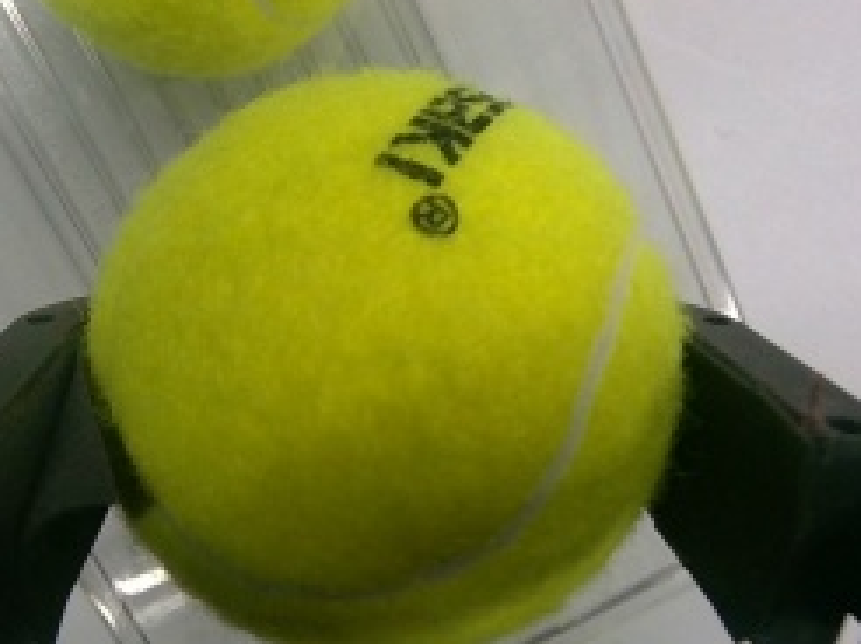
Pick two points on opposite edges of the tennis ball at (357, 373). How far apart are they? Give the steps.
Actual size ≈ 6.4 cm
Endpoints: (117, 446), (670, 280)
Apparent size = √((670 − 117)² + (446 − 280)²) = 577 px
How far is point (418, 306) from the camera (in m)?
0.070
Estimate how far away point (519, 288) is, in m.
0.072
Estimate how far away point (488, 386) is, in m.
0.070
